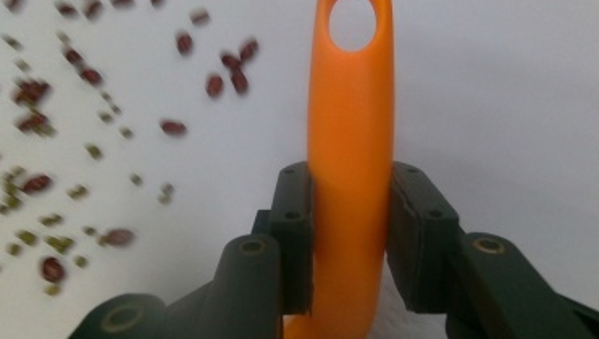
range to the orange brush handle at (351, 139) = 7.6 centimetres.
range to the beans at (36, 184) = 18.4 centimetres.
range to the surface at (259, 62) = 19.5 centimetres.
range to the surface at (469, 66) = 16.9 centimetres.
